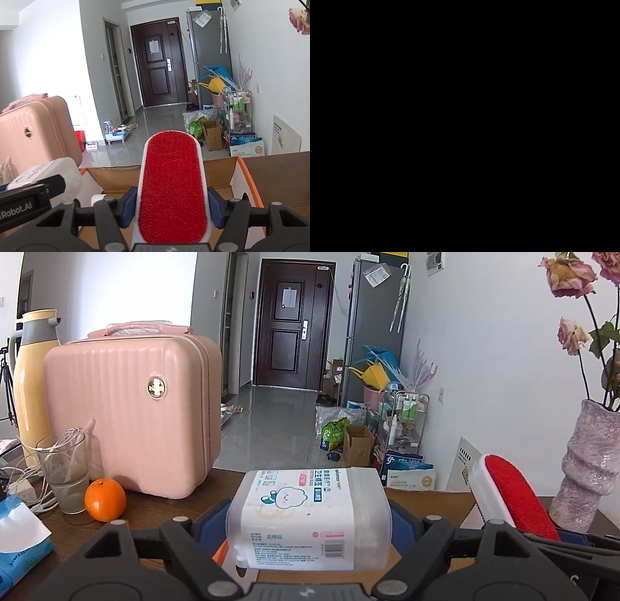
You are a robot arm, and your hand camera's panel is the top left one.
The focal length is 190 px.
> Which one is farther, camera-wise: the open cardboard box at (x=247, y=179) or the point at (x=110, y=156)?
point at (x=110, y=156)
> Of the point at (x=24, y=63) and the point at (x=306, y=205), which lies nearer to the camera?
point at (x=306, y=205)
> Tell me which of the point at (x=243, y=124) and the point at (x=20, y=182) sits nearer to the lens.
point at (x=20, y=182)
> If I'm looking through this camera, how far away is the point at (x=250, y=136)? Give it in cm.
172.8
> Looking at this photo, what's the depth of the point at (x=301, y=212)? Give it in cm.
23.9
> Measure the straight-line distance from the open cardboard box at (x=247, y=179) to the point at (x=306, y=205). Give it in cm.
14.4
